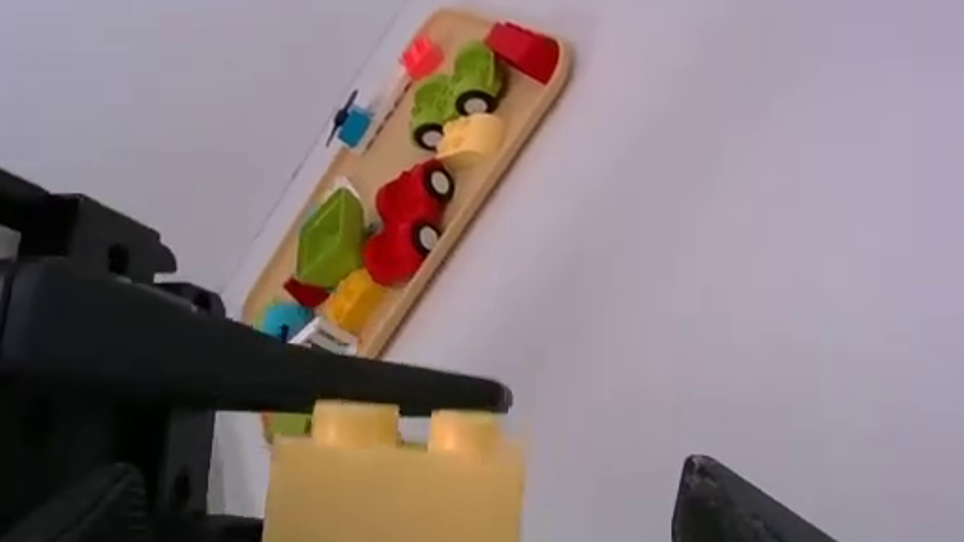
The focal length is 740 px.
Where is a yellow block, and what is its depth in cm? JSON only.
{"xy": [391, 533], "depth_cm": 9.1}
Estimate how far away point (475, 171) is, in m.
0.533
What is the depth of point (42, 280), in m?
0.118
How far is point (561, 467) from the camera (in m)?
0.354
